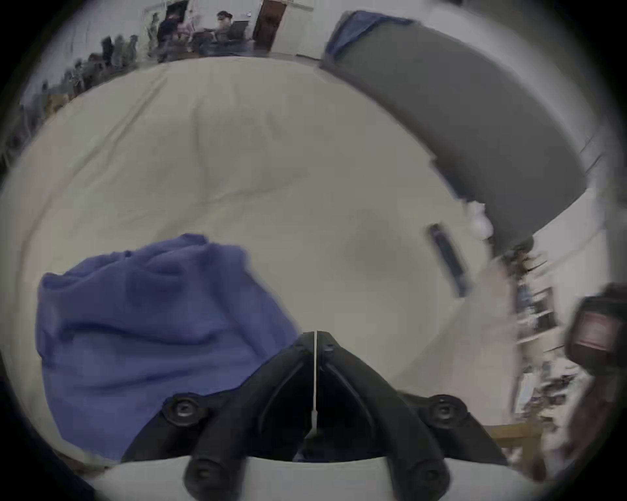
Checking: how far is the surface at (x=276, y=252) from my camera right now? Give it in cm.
Its depth is about 18.8 cm.
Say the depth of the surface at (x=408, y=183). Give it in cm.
Looks like 36.4 cm.
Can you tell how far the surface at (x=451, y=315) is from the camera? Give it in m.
The camera is 0.250 m from the surface at (x=451, y=315).
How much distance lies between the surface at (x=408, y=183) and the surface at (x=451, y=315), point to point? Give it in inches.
approx 11.3 in
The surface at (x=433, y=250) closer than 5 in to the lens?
No.
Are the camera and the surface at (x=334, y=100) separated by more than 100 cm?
No.
